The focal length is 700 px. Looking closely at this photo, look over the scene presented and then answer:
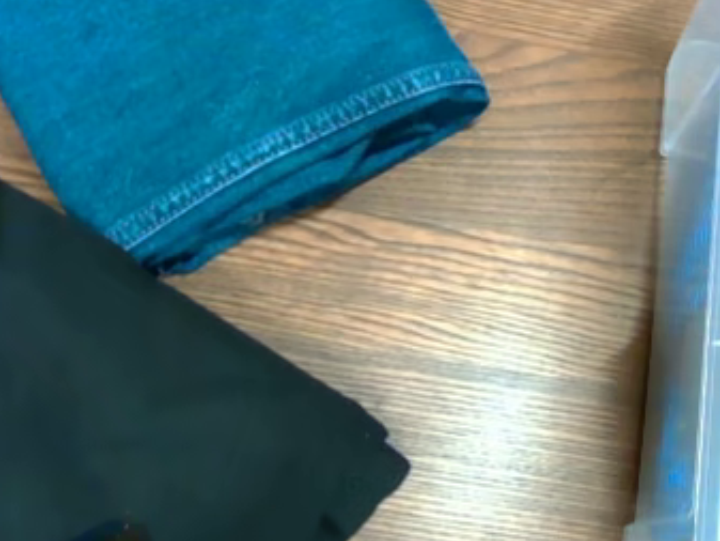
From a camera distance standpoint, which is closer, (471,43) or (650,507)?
(650,507)

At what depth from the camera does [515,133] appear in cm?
38.5

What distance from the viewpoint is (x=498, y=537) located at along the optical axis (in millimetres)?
320

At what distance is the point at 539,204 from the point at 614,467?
0.475 feet

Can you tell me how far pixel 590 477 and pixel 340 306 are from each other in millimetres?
152

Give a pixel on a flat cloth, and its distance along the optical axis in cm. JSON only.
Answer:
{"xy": [77, 420], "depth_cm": 29.6}

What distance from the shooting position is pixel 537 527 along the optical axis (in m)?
0.321

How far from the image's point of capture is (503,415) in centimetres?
33.8

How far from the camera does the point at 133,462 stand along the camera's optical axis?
28.9 centimetres

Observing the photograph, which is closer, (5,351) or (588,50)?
(5,351)

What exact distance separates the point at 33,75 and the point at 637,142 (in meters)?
0.307

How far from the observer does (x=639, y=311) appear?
1.150 feet

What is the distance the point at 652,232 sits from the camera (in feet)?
1.193

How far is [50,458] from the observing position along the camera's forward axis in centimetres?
29.4

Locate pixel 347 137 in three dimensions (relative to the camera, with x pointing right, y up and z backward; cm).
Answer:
(-0.5, 6.1, -33.4)

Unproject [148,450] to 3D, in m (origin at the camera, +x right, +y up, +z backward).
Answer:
(-0.083, -0.072, -0.290)
